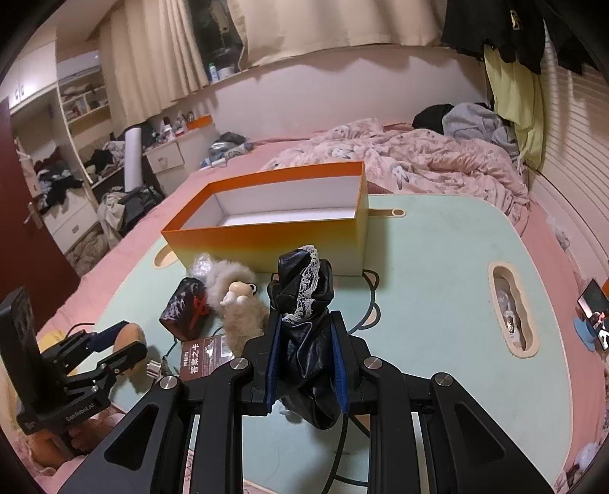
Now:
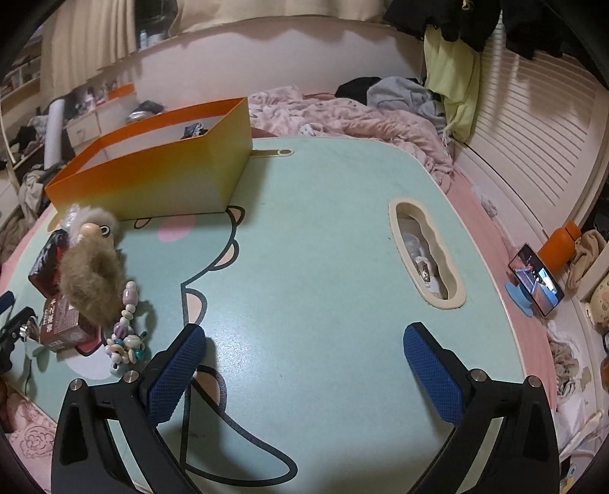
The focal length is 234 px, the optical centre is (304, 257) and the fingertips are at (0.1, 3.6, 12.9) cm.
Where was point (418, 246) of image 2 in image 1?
[507, 302]
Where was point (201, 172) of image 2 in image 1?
[344, 242]
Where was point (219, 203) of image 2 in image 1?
[358, 269]
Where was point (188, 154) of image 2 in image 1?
[336, 228]
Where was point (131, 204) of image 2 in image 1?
[269, 260]
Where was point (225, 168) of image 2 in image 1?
[363, 238]
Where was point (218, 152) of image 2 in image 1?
[359, 225]
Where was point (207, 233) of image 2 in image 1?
[350, 295]
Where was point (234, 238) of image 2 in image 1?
[375, 301]
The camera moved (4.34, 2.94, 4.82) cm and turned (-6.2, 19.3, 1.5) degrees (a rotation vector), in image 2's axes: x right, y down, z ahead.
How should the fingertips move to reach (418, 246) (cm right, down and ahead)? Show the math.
Same point in image 1: (507, 302)
Lens distortion: too large to triangulate
Depth by eye ≈ 17.5 cm
Right of the camera ≈ 9.3 cm
Down from the camera ≈ -0.9 cm
From the fingertips = (right, down, depth) - fingertips = (9.3, -0.9, 17.5) - (0.1, 3.6, 12.9) = (9.2, -4.5, 4.6) cm
Is that point where the fingertips would close? no
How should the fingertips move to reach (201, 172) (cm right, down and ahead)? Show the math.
Same point in image 1: (344, 242)
Lens distortion: too large to triangulate
Depth by eye ≈ 14.9 cm
Right of the camera ≈ -7.4 cm
Down from the camera ≈ -6.2 cm
From the fingertips = (right, down, depth) - fingertips = (-7.4, -6.2, 14.9) - (0.1, 3.6, 12.9) = (-7.5, -9.8, 2.0) cm
Is that point where the fingertips would close? no
